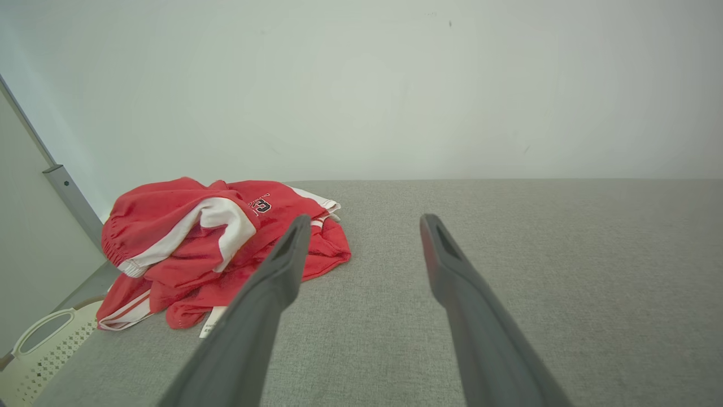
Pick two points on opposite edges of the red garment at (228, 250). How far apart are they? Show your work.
True size ≈ 24.8 cm
Endpoints: (106, 255), (348, 247)
Size in pixels = √((348 - 106)² + (255 - 247)²) = 242 px
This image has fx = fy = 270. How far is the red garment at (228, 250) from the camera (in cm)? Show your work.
Distance from the camera = focal length · true size / size in pixels = 270 · 24.8 / 242 = 27.7 cm
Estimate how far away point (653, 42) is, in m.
0.460
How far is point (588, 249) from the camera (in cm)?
29.9
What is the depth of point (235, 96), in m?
0.598
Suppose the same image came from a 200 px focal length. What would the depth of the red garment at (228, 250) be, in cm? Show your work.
Distance from the camera = focal length · true size / size in pixels = 200 · 24.8 / 242 = 20.5 cm
